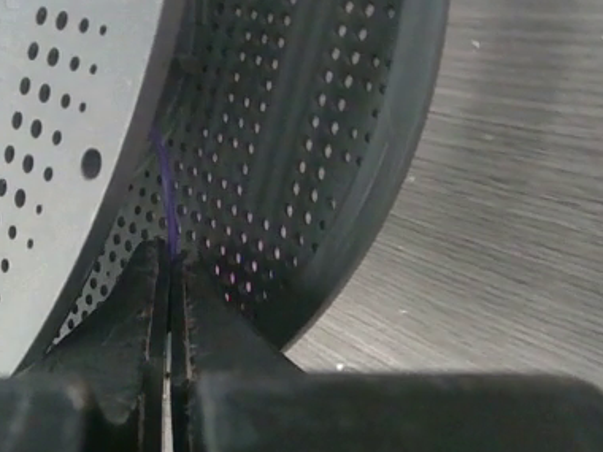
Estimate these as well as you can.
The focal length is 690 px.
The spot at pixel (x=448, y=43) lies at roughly 262 millimeters from the camera.
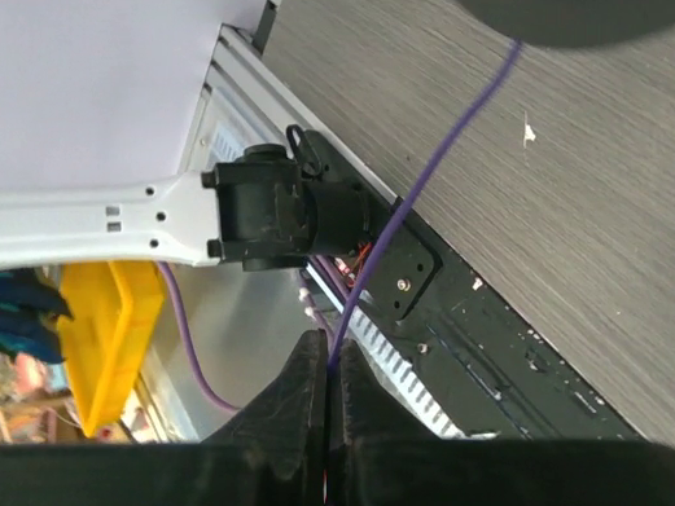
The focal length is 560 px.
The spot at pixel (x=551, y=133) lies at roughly 365 millimeters from the camera.
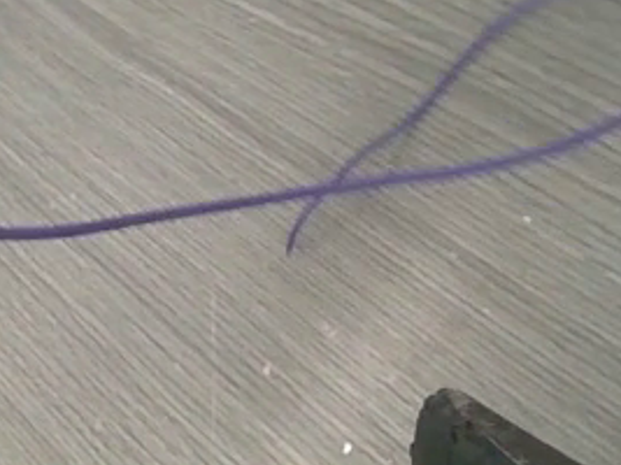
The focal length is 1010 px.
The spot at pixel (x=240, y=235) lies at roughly 312 millimeters from the camera.
